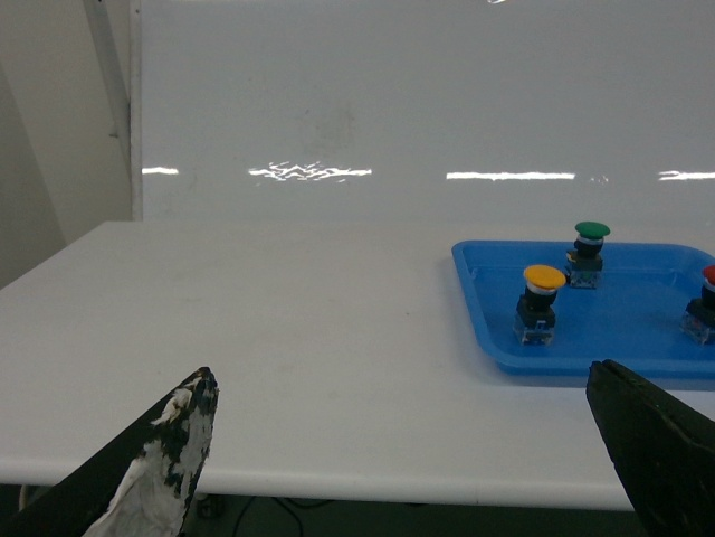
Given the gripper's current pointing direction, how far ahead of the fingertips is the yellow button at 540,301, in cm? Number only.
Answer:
28.7
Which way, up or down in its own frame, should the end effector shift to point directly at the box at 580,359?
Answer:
down
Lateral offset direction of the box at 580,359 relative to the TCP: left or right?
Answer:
right
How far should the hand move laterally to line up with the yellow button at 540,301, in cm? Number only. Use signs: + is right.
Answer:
16.2
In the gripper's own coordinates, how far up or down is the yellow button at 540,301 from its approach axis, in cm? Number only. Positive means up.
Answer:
-16.9
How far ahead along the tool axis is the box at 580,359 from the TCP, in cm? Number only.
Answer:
23.1
